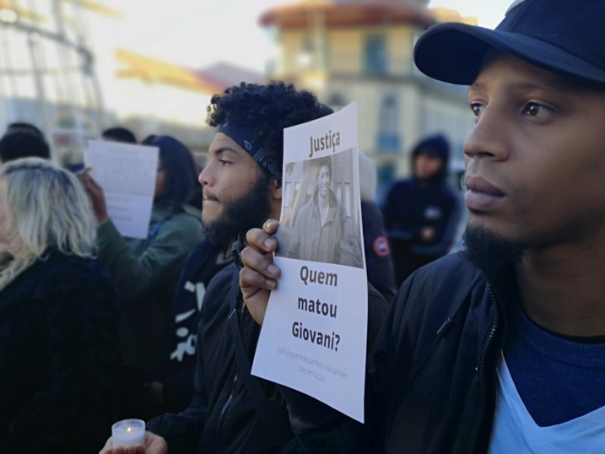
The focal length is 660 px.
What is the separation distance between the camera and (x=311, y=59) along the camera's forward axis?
43.2 meters

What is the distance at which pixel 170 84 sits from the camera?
128 feet

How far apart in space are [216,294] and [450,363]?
107 centimetres

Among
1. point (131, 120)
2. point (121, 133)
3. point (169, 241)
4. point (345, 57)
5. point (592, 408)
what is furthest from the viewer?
point (345, 57)

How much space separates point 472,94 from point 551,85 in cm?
20

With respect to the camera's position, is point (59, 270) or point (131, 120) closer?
point (59, 270)

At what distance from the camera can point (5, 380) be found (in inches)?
96.8

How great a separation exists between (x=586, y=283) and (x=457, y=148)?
40.9 metres

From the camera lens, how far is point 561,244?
1.25 metres

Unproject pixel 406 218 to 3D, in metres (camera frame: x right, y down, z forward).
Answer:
(0.95, -0.08, 6.04)

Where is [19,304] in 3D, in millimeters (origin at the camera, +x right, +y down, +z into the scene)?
(-1062, 290, 2531)

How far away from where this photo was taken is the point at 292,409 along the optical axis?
1516 millimetres

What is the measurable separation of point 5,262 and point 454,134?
47136 mm

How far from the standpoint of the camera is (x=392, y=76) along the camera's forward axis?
41508mm

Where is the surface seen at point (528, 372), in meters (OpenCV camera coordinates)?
(0.45, 0.29, 1.29)

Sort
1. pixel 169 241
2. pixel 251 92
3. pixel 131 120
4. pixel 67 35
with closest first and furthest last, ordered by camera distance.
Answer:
pixel 251 92
pixel 169 241
pixel 67 35
pixel 131 120

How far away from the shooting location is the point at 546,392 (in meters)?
1.25

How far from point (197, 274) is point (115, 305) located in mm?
462

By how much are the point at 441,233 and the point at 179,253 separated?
298 cm

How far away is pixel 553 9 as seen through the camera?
1.20 metres

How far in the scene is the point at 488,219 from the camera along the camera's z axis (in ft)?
4.00

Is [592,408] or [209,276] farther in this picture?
[209,276]
